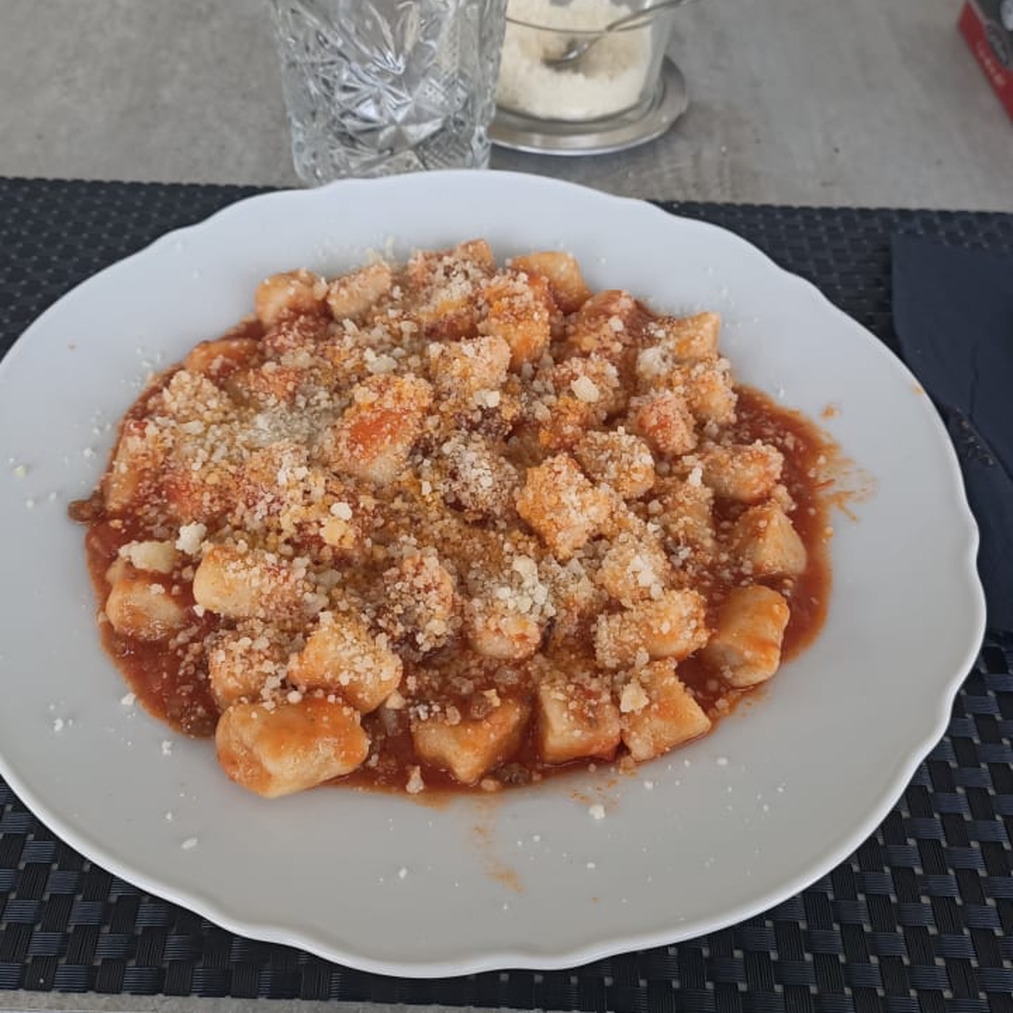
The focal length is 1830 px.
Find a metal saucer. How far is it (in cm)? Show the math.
Location: (595, 127)
Edges: (494, 144), (687, 106)
Size in pixels = sqrt((687 - 494)^2 + (144 - 106)^2) = 197 px
Real size ≈ 7.3 cm
Distance from the camera = focal length * real size / size in pixels = 1830 * 7.3 / 197 = 67.8 cm
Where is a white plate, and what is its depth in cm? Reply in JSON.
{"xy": [507, 842], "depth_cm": 45.9}
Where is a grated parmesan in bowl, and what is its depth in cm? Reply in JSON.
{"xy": [577, 20], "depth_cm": 68.8}
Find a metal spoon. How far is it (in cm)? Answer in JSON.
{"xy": [677, 3], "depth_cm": 66.6}
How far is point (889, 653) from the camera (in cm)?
48.8
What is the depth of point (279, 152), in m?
0.694
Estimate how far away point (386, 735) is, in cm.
48.0
